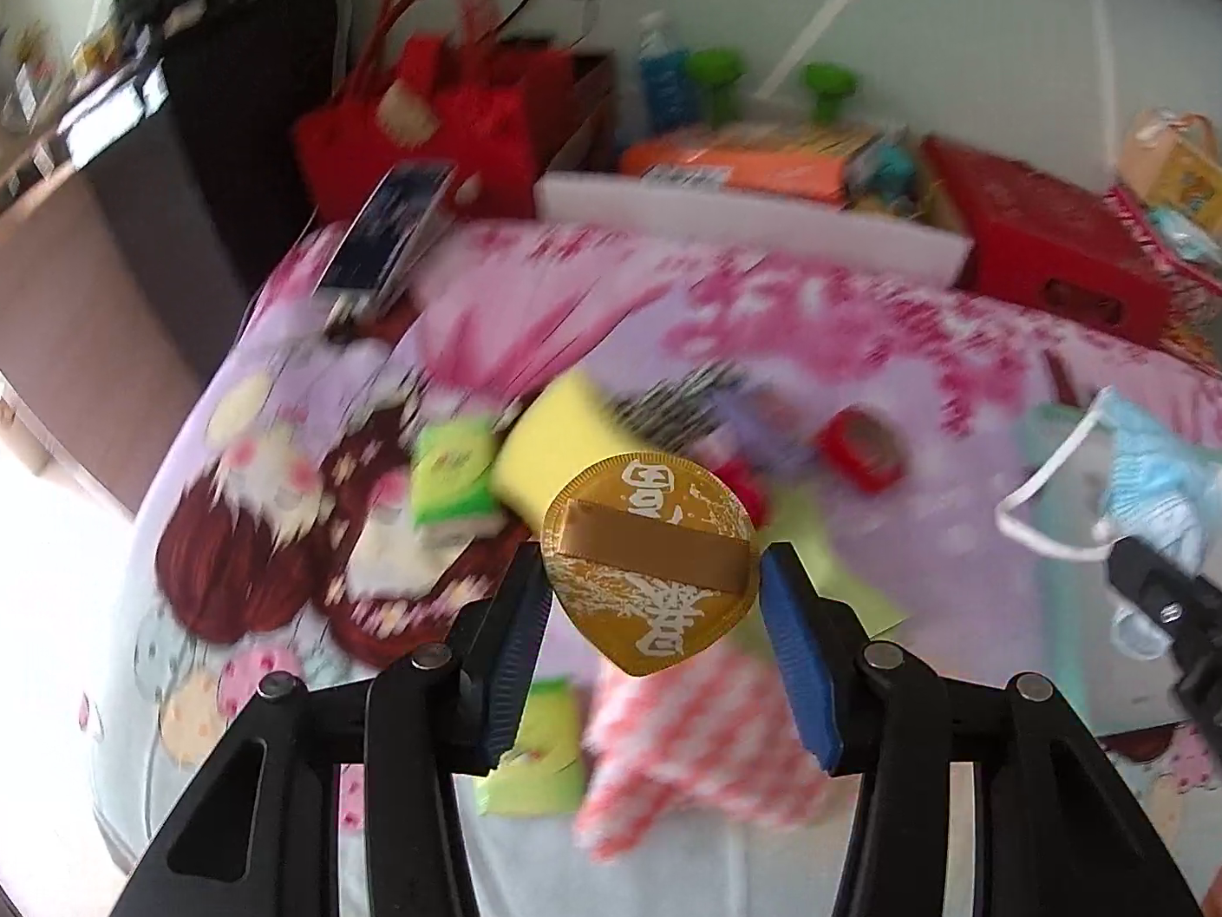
(1) Would the round gold packet at <650, 560> lead if the yellow sponge and the round gold packet at <650, 560> got reeled in toward the camera together?
Solution: yes
(2) Would the yellow sponge need a longer hook than the round gold packet at <650, 560> to pull it in to the camera?
Solution: yes
